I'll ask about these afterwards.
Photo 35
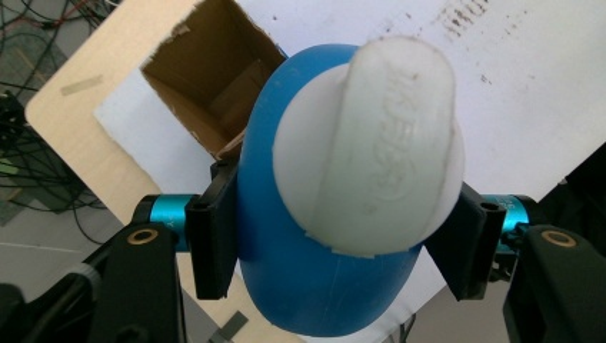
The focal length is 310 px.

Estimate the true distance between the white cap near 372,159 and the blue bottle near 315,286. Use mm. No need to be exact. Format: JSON {"estimate_mm": 42}
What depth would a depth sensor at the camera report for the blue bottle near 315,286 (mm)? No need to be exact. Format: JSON {"estimate_mm": 83}
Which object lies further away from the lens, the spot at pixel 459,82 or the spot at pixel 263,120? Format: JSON {"estimate": "spot at pixel 459,82"}
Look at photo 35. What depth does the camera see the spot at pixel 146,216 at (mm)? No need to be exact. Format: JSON {"estimate_mm": 79}
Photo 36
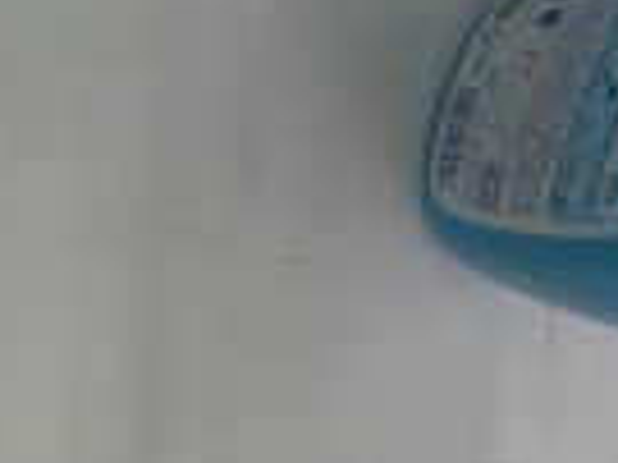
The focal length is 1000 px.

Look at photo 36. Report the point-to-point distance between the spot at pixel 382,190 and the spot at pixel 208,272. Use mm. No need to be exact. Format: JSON {"estimate_mm": 49}
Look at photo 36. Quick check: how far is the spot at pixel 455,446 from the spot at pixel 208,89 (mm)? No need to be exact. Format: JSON {"estimate_mm": 113}
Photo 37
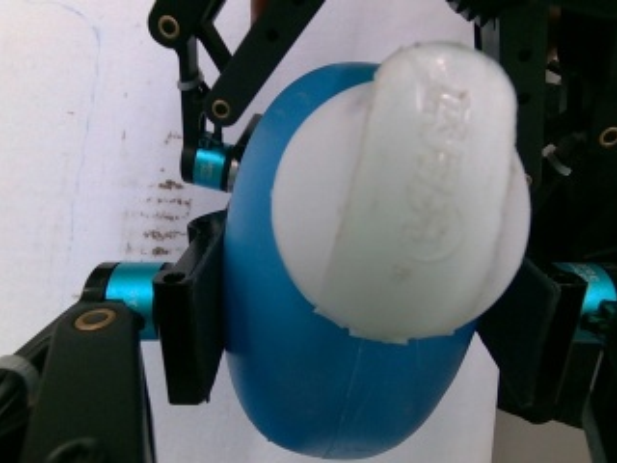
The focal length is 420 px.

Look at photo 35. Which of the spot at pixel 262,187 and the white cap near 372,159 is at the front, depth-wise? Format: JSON {"estimate": "white cap near 372,159"}
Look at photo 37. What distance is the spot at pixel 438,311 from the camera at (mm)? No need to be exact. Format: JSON {"estimate_mm": 67}
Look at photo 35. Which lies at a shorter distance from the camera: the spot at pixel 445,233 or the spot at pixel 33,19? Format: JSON {"estimate": "spot at pixel 445,233"}
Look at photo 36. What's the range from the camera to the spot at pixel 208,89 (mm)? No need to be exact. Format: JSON {"estimate_mm": 245}
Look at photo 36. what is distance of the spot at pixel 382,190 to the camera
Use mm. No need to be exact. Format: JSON {"estimate_mm": 259}
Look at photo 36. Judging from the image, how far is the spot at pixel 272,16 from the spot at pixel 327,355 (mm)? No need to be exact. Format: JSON {"estimate_mm": 87}
